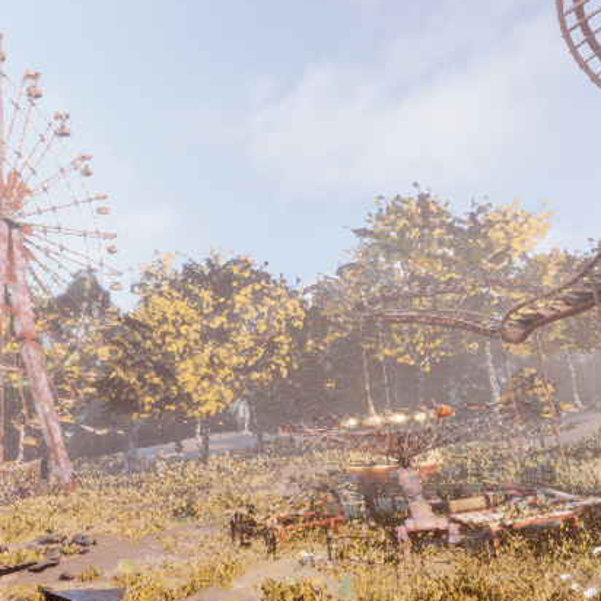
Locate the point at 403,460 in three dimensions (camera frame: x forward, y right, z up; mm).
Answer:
(18451, 4074, -6422)

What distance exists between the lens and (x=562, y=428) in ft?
173

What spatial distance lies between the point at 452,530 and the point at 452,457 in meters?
32.9

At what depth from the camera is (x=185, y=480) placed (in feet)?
150

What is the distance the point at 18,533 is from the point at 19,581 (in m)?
10.5

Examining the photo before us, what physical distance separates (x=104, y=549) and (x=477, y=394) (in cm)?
6379

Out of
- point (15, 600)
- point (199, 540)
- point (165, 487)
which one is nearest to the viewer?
point (15, 600)

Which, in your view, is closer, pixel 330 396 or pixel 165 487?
pixel 165 487

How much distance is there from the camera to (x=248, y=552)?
46.8 feet

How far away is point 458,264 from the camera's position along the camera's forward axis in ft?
235

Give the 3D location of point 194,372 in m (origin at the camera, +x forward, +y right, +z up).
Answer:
(47.27, -10.98, -7.55)

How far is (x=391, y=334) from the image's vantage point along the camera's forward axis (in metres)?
76.7

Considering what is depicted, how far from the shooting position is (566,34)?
2438 centimetres

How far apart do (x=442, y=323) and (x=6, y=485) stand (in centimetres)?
3979

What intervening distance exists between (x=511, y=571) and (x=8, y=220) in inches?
1995

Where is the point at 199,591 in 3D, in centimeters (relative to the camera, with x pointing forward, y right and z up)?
(1046, -240, -687)

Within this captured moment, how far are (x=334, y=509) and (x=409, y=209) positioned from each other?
225 ft

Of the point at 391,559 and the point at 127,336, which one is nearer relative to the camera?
the point at 391,559

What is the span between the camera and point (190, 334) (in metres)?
49.8

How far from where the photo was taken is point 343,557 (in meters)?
11.4

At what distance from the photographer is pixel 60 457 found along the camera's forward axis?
43.8 metres

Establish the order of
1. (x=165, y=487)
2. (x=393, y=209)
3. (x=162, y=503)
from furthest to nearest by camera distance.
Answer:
(x=393, y=209)
(x=165, y=487)
(x=162, y=503)

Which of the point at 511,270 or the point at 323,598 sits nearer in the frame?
the point at 323,598
